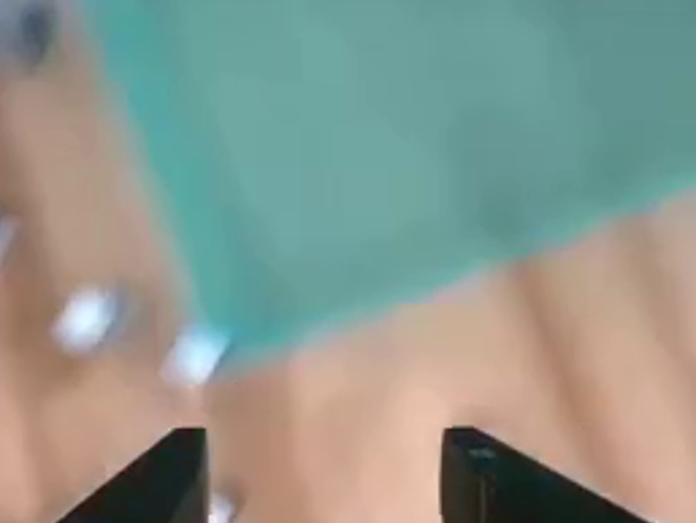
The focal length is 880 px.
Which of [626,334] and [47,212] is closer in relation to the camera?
[626,334]

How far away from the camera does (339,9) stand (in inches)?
14.59

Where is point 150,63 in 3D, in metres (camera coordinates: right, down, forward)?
(-0.086, -0.085, 0.377)

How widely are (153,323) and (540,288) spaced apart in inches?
6.31

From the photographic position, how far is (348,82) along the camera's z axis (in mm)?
368

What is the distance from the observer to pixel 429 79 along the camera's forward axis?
1.197ft

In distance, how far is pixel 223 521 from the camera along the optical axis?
1.182 ft

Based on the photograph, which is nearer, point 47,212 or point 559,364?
point 559,364

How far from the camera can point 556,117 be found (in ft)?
1.18

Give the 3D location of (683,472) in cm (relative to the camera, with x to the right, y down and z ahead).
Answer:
(12.7, 8.1, 34.6)

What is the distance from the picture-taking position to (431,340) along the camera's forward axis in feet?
1.18

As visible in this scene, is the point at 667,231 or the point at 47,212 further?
the point at 47,212

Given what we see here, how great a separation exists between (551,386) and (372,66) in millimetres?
147

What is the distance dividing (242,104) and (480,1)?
10.4cm

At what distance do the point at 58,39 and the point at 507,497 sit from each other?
1.158 feet

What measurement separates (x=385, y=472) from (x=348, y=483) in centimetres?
1.6

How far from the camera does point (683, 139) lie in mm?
353

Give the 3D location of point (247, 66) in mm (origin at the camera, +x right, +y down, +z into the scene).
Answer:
(-43, -82, 373)

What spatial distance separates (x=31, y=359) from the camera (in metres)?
0.38

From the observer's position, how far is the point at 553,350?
353 millimetres

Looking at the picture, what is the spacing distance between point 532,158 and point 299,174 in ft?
0.30
